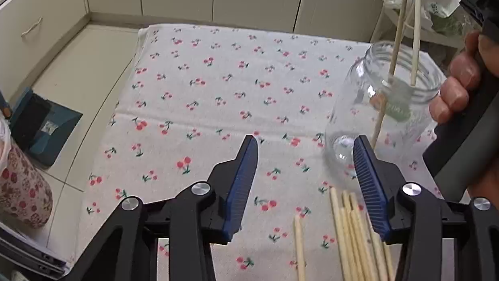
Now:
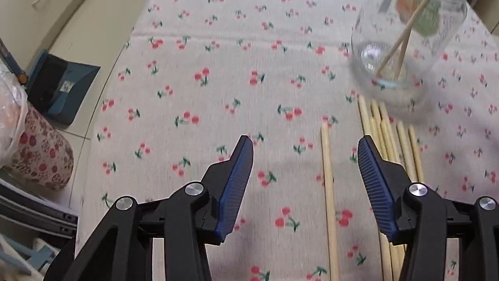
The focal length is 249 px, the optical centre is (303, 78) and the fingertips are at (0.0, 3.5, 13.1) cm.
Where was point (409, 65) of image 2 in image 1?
[380, 152]
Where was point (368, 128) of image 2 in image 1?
[338, 219]
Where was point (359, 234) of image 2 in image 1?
out of view
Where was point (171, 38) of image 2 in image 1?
[154, 121]
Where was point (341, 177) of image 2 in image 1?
[312, 262]
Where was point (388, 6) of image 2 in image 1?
[361, 98]
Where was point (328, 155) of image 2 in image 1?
[301, 243]
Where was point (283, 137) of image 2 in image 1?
[260, 227]
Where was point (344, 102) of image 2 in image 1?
[316, 193]
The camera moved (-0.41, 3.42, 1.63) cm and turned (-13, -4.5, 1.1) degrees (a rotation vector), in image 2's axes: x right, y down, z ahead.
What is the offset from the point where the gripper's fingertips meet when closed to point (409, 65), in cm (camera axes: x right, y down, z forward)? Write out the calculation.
In image 1: (380, 152)
Lens distortion: too large to triangulate
Depth by eye ~ 21.0 cm
Right of the camera ~ 9.6 cm
Down from the camera ~ -1.2 cm
Offset = (right, down, depth) - fingertips = (9.6, -1.2, 21.0) - (0.0, 3.5, 13.1) = (9.6, -4.7, 7.9) cm
Would the fingertips close on that exact spot? no
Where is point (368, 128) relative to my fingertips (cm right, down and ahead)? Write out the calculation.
In image 1: (338, 219)
Lens distortion: too large to triangulate
Depth by eye ~ 19.1 cm
Right of the camera ~ 5.2 cm
Down from the camera ~ 4.0 cm
Offset = (right, down, depth) - fingertips = (5.2, 4.0, 19.1) - (0.0, 3.5, 13.1) = (5.2, 0.5, 6.0) cm
Would the fingertips close on that exact spot? no
